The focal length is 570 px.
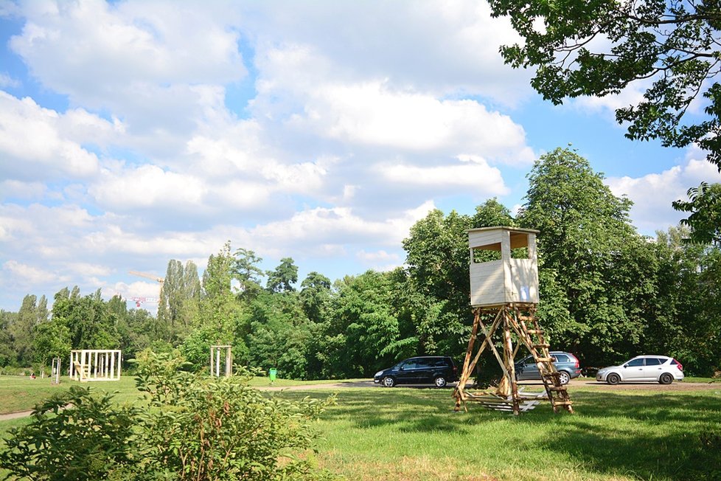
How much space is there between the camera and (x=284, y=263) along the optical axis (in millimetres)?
66438

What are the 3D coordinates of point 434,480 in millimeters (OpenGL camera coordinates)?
(1026, -3322, -7945)

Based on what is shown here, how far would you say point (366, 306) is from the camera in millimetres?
41781

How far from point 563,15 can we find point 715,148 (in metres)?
3.89

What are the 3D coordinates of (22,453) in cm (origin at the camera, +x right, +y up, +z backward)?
(-188, -118, -319)

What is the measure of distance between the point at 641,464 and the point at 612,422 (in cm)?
423

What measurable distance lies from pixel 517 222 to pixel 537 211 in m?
1.41

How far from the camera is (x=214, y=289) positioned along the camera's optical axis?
2912cm

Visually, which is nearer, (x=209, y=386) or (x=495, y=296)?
(x=209, y=386)

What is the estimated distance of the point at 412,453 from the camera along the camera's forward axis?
32.9ft

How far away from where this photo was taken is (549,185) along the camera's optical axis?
3428cm

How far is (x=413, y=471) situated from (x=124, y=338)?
2607 inches

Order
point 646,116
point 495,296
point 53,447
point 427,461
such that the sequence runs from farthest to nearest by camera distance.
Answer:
point 495,296 → point 646,116 → point 427,461 → point 53,447

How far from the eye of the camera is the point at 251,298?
64.0m

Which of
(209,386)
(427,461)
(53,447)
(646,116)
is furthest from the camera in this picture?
(646,116)

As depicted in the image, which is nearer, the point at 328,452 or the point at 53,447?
the point at 53,447

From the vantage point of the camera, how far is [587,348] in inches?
1394

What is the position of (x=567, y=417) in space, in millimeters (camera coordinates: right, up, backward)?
(4996, -4284, -13867)

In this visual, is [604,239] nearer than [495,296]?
No

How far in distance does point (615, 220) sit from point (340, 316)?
21.3m

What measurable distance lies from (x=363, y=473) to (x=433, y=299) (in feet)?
69.1

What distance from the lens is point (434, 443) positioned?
1089cm

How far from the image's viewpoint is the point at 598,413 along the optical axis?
49.1ft
